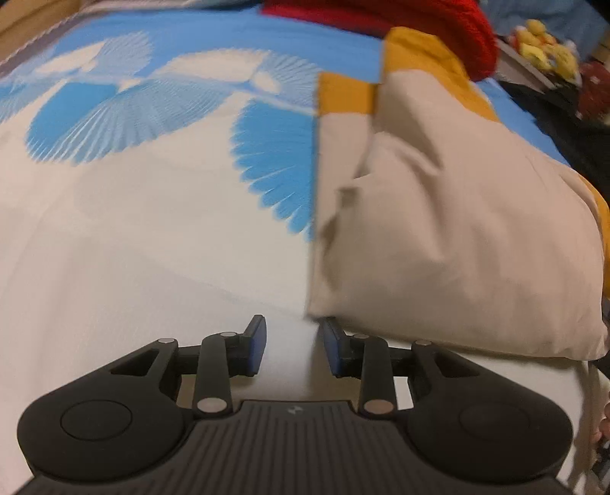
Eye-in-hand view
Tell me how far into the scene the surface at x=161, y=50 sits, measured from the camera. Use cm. It's roughly 30.3 cm from the lens.
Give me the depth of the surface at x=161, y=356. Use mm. The camera is 83 mm from the surface at x=161, y=356.
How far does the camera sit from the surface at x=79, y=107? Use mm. Approximately 225 mm.
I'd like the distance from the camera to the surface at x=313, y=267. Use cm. Somewhere near 19.1 cm.
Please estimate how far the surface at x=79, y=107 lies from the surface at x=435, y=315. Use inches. Looks like 16.1 in.
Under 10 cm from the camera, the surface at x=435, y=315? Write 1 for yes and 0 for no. 0
